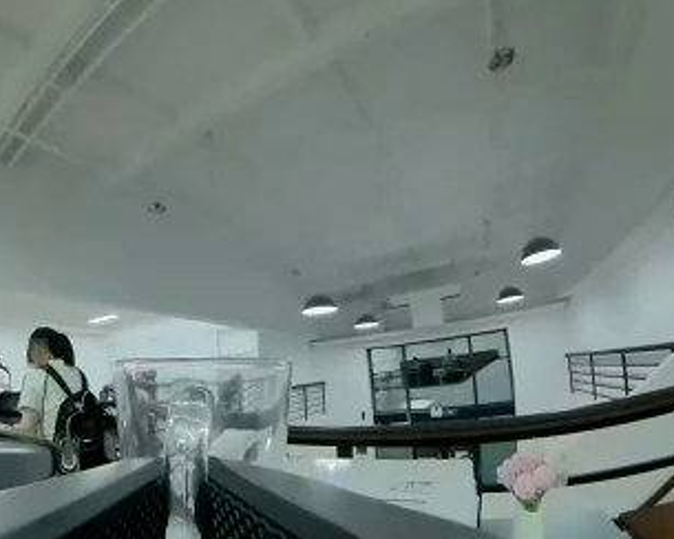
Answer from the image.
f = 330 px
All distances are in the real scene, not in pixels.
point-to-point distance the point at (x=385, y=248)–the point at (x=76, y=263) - 507 centimetres
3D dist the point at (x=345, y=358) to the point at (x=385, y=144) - 462 centimetres
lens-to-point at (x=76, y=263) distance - 283 centimetres
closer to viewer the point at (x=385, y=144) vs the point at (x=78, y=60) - the point at (x=78, y=60)
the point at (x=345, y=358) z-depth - 718 centimetres
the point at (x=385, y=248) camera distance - 637 centimetres
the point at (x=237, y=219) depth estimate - 460 centimetres
